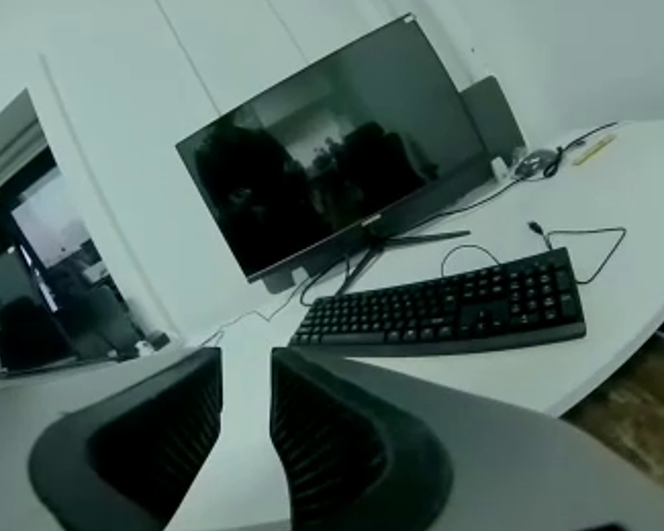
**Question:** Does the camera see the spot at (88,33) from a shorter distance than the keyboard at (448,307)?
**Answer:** No

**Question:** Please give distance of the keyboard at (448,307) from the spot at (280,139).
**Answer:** Around 459 millimetres, point to point.

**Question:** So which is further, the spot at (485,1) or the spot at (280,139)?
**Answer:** The spot at (485,1) is further away.

